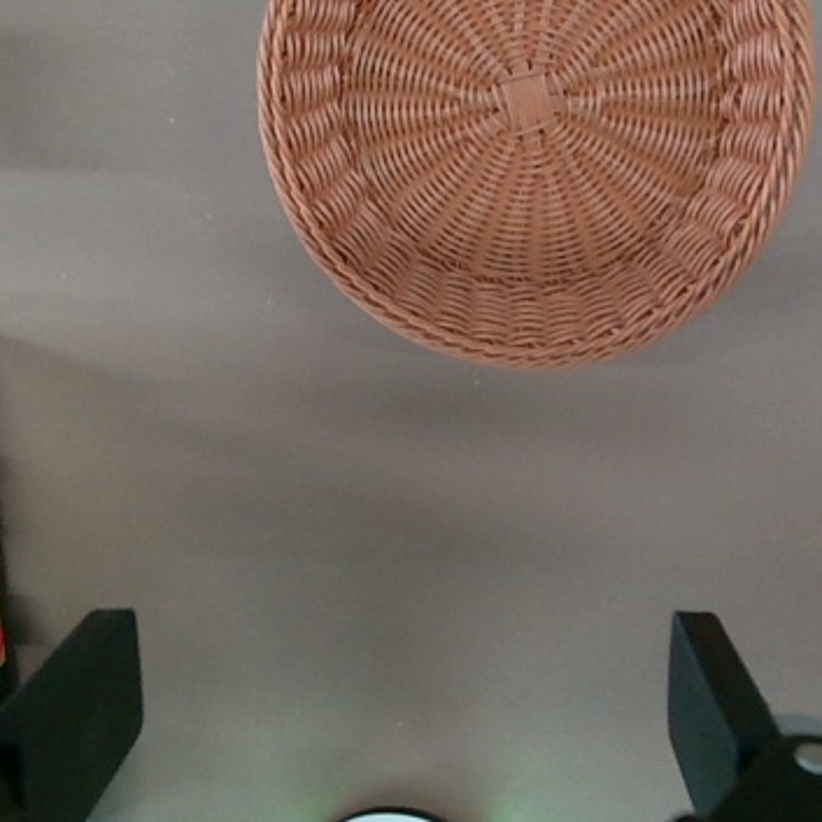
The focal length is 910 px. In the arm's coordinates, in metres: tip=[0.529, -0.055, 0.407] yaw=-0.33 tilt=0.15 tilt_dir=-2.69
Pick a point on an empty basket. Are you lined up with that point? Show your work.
Empty basket: pixel (534, 80)
Going straight down, the gripper lands at: (523, 246)
Error right in the image: about 0.006 m
Error up in the image: about 0.096 m
Image right, in the arm's axes = (cos(yaw), sin(yaw)) = (cos(-0.33), sin(-0.33)) = (0.946, -0.324)
Image up, in the arm's axes = (-sin(yaw), cos(yaw)) = (0.324, 0.946)
Move = error right * image right + error up * image up = 0.006 * (0.946, -0.324) + 0.096 * (0.324, 0.946) = (0.037, 0.089) m
Goal = tip + move = (0.529, -0.055) + (0.037, 0.089) = (0.566, 0.034) m
Length of the move = sqrt(0.037^2 + 0.089^2) = 0.096 m
Lined up (within 0.02 m)? 0.096 >= 0.02, so no
